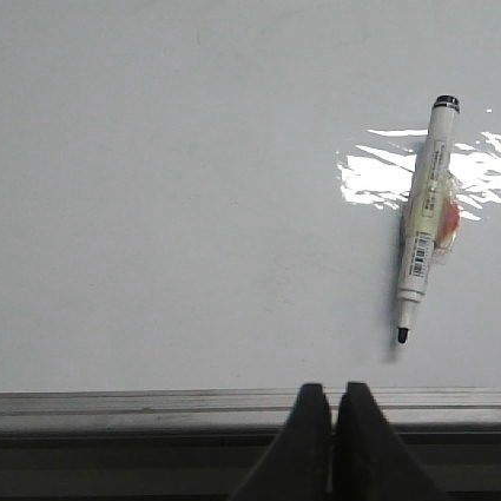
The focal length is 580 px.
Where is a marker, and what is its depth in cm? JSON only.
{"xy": [424, 224], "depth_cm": 29.9}
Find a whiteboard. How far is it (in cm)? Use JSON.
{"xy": [132, 200], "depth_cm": 32.0}
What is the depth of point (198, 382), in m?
0.291
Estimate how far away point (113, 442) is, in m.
0.279
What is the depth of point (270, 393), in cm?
29.0
